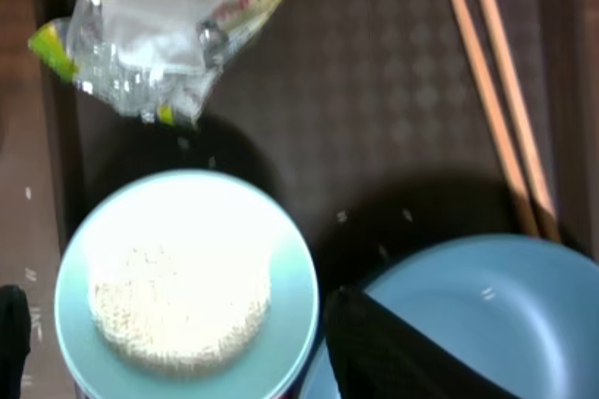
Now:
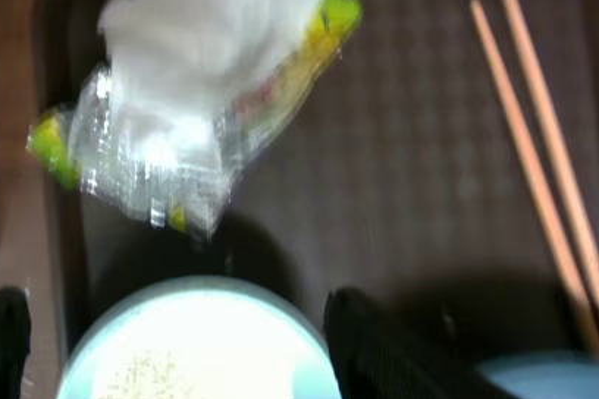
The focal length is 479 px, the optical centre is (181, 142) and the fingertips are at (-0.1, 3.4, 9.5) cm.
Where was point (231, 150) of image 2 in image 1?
[212, 52]
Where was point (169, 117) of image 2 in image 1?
[156, 23]
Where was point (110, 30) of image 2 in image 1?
out of view
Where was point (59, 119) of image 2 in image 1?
[56, 25]
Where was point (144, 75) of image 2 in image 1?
out of view
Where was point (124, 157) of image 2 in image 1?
[116, 60]
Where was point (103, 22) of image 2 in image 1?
out of view
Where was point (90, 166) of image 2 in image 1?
[86, 69]
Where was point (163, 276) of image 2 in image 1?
[152, 170]
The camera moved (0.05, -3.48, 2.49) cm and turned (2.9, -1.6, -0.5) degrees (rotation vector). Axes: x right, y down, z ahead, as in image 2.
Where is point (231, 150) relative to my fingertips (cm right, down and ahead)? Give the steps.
Same point in image 1: (212, 52)
Lens distortion: small
Corrected for the turn = (212, 52) rotated by (-2.9, 1.6, 0.5) degrees = (226, 77)
Disparity in y = 77 - 150 = -73 px
Pixels from centre = 77 - 142 = -65 px
Depth = (focal length * move down - pixels from centre * move ahead) / disparity = (479 * (-3.48) - (-65) * 2.49) / (-73) = (-1666.92 - (-161.85)) / (-73) = -1505.07 / (-73) = 20.6 cm
Right of the camera = (x - centre x) * depth / focal length = (231 - 181) * 20.6 / 479 = 2.2 cm
Down from the camera = (y - centre y) * depth / focal length = (150 - 142) * 20.6 / 479 = 0.3 cm
Offset = (right, down, depth) - fingertips = (2.2, 0.3, 20.6) - (-0.1, 3.4, 9.5) = (2.3, -3.1, 11.1) cm
Between the fingers? no
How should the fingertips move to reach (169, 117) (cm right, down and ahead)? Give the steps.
Same point in image 1: (156, 23)
Lens distortion: small
Corrected for the turn = (156, 23) rotated by (-2.9, 1.6, 0.5) degrees = (171, 48)
Disparity in y = 48 - 117 = -69 px
Pixels from centre = 48 - 142 = -94 px
Depth = (focal length * move down - pixels from centre * move ahead) / disparity = (479 * (-3.48) - (-94) * 2.49) / (-69) = (-1666.92 - (-234.06)) / (-69) = -1432.86 / (-69) = 20.8 cm
Right of the camera = (x - centre x) * depth / focal length = (169 - 181) * 20.8 / 479 = -0.5 cm
Down from the camera = (y - centre y) * depth / focal length = (117 - 142) * 20.8 / 479 = -1.1 cm
Offset = (right, down, depth) - fingertips = (-0.5, -1.1, 20.8) - (-0.1, 3.4, 9.5) = (-0.4, -4.5, 11.3) cm
Between the fingers? no
